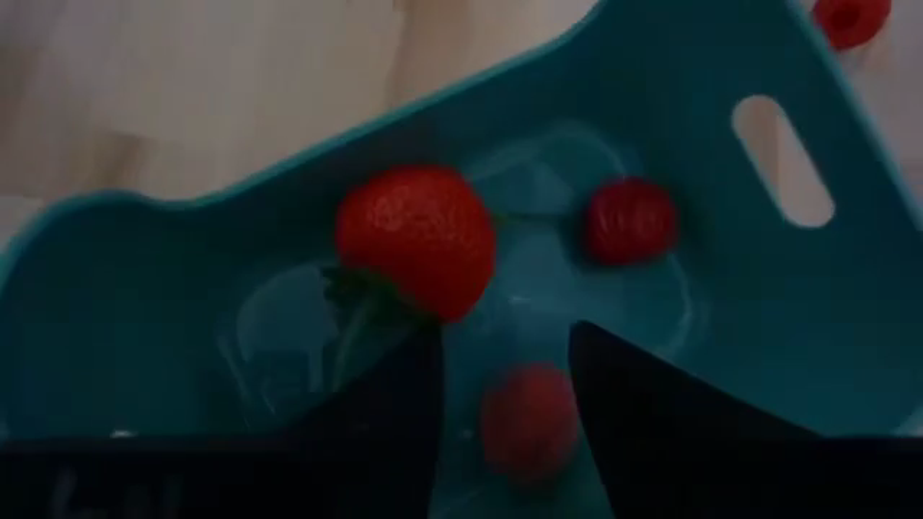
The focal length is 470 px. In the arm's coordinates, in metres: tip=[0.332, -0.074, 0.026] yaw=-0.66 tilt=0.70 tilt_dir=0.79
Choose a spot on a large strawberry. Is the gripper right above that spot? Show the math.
Large strawberry: at (418, 238)
Going straight down, the gripper lands at: (493, 360)
Error right in the picture ≈ -0.021 m
Error up in the picture ≈ 0.023 m
Picture right, in the arm's axes = (cos(yaw), sin(yaw)) = (cos(-0.66), sin(-0.66)) = (0.790, -0.613)
Picture up, in the arm's axes = (-sin(yaw), cos(yaw)) = (0.613, 0.790)
Move = error right × picture right + error up × picture up = -0.021 × (0.790, -0.613) + 0.023 × (0.613, 0.790) = (-0.002, 0.031) m
New position = tip + move = (0.332, -0.074) + (-0.002, 0.031) = (0.330, -0.043) m
Distance to move = √((-0.002)² + 0.031²) = 0.031 m
Lined up (within 0.02 m)? 0.031 ≥ 0.02, so no
